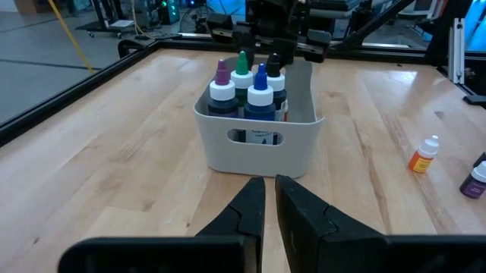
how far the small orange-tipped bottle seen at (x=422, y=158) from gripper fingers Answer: 10.6 in.
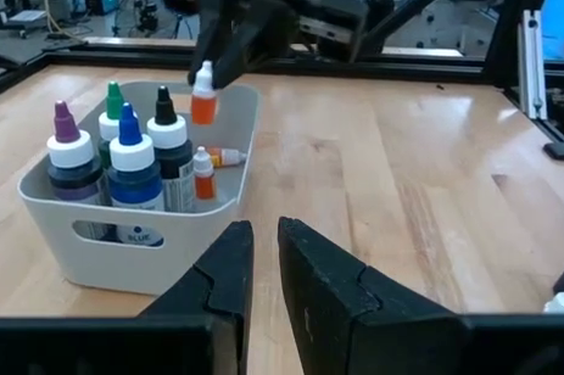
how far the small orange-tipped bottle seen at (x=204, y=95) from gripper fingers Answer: 7.7 in.
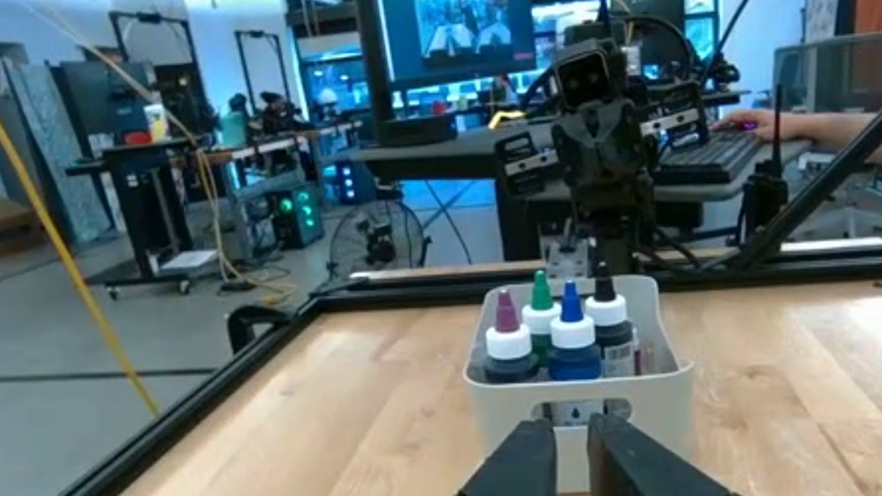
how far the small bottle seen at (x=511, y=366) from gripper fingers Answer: 11.1 in.
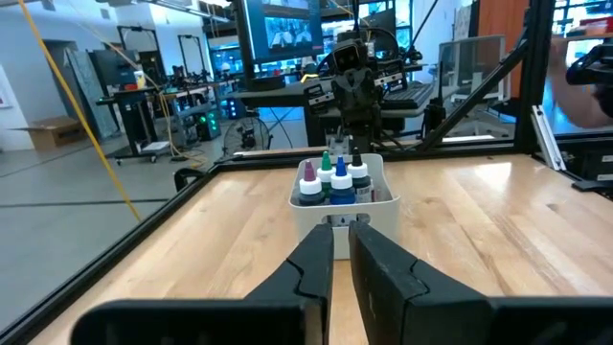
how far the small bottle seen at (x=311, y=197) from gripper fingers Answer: 10.9 in.
